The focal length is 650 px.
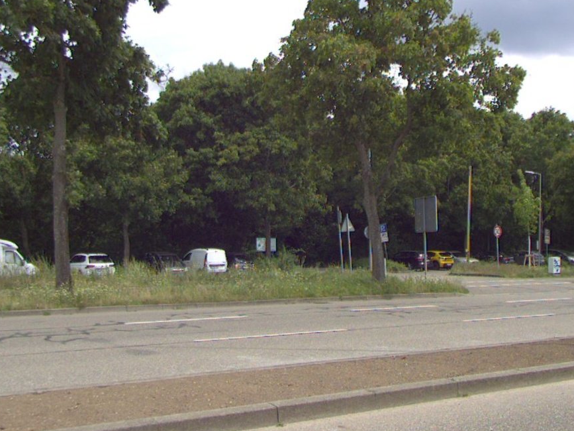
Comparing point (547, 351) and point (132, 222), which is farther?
point (132, 222)

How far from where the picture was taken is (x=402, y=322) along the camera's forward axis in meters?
11.9

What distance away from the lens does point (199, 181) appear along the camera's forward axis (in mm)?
43968

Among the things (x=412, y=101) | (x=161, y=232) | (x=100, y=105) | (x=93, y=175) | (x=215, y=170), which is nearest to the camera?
(x=100, y=105)

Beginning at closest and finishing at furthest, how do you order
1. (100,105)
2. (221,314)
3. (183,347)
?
(183,347) < (221,314) < (100,105)

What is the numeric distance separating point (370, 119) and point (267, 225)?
2028 centimetres

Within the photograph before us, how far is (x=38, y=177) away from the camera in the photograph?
41290 mm

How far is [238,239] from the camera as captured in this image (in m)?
48.9

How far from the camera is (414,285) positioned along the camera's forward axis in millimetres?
22735

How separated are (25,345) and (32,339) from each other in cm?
43

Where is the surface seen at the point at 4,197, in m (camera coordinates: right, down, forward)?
(-17.05, -1.06, 38.59)

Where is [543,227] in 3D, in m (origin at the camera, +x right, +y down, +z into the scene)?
(23.79, 1.11, 61.63)

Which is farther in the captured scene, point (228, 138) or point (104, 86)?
point (228, 138)

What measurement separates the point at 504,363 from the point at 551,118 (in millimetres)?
58830

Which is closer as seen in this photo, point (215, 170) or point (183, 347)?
point (183, 347)

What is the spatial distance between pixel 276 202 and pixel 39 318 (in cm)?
3044

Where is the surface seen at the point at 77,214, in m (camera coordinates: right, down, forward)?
(-15.51, -0.06, 47.66)

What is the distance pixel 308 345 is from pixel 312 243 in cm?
5663

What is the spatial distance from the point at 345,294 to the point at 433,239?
139ft

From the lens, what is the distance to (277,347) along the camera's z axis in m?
8.71

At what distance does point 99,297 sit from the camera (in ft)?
55.0

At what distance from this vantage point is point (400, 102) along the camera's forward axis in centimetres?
2519

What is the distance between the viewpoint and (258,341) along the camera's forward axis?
9.29m
